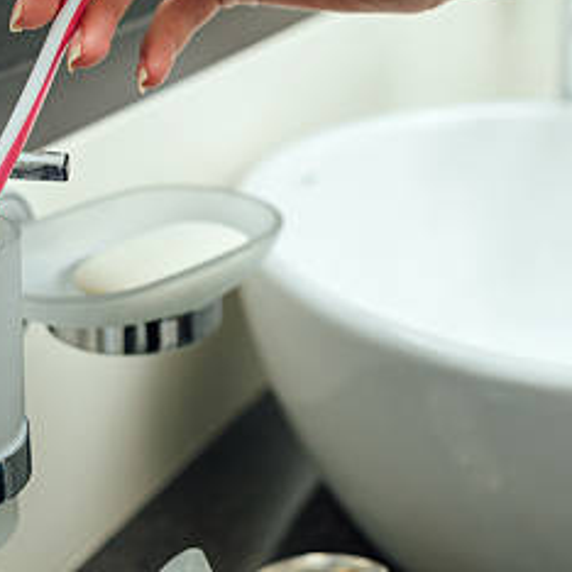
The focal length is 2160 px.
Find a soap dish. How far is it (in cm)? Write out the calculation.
Position in the image: (140, 265)
Opposite edges: (23, 287), (275, 240)
Size in the image = sqrt((275 - 23)^2 + (287 - 240)^2) = 256 px
Actual size ≈ 9.2 cm
Depth = focal length * actual size / size in the image = 2160 * 9.2 / 256 = 77.6 cm
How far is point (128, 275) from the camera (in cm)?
75.4
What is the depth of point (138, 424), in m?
0.962
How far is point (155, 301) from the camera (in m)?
0.750
